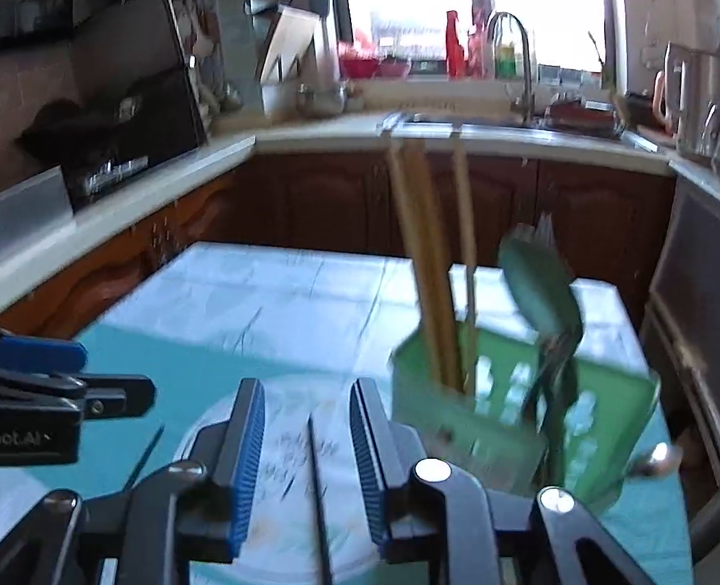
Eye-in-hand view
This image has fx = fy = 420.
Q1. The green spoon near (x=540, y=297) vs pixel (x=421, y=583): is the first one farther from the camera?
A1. No

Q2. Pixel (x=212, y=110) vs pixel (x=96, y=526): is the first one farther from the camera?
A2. Yes

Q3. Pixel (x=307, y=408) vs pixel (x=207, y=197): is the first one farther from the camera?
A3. No

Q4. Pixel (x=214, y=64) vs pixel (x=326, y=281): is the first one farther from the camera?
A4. Yes

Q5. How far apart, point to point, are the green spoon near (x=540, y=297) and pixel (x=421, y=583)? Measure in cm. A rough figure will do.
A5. 19 centimetres

